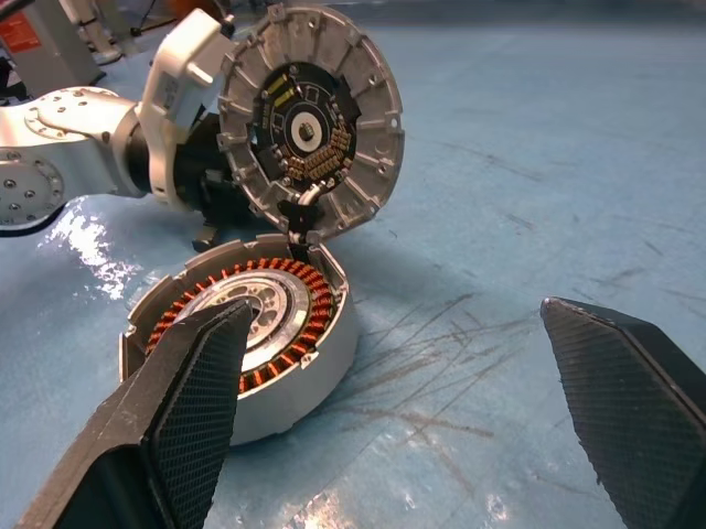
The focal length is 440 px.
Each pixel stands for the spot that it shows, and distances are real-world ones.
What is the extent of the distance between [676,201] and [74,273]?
1.154ft

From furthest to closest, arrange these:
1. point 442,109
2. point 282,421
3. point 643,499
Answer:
point 442,109
point 282,421
point 643,499

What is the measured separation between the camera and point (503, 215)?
0.234 m

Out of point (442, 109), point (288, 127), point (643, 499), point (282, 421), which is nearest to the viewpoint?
point (643, 499)

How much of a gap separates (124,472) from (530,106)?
1.152ft

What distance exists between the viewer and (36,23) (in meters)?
0.736

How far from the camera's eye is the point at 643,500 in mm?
70

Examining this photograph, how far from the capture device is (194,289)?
19.6 centimetres

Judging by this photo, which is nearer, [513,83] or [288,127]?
[288,127]

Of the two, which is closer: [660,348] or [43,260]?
[660,348]

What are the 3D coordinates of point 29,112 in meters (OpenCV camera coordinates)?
(-0.187, -0.091, 0.253)

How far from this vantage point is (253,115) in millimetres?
182

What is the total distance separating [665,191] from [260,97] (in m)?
0.206

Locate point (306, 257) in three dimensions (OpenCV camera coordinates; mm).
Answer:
(-19, -4, 197)

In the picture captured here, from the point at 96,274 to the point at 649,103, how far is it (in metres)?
0.385

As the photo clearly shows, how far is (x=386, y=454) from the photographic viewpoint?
0.491ft

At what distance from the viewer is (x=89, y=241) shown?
12.30 inches

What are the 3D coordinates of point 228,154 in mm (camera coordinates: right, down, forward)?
(-53, -50, 195)

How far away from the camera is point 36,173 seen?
24.8 cm

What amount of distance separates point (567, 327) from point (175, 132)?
0.220 m

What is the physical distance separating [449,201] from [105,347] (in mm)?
203

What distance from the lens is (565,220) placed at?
8.65 inches

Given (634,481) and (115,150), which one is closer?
(634,481)
